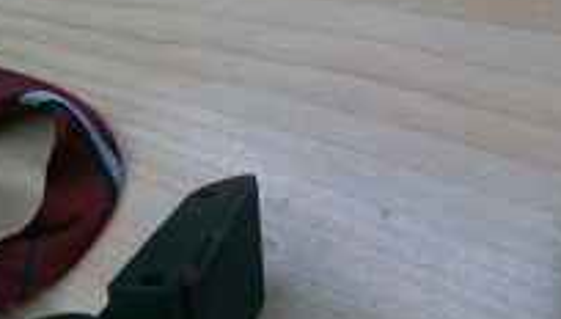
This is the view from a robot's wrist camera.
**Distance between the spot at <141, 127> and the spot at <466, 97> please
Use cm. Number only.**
6.9

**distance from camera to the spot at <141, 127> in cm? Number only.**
13.3

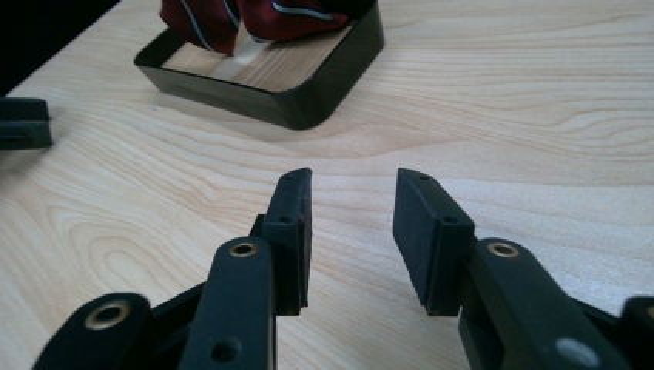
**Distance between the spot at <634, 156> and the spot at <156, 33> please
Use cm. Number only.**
44.3

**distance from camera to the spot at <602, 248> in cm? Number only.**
11.5

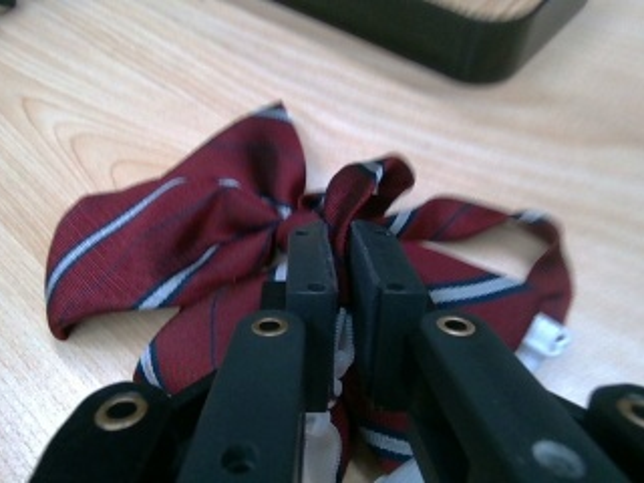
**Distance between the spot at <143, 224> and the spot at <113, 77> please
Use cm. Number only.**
11.4

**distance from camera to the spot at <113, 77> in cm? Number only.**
20.9

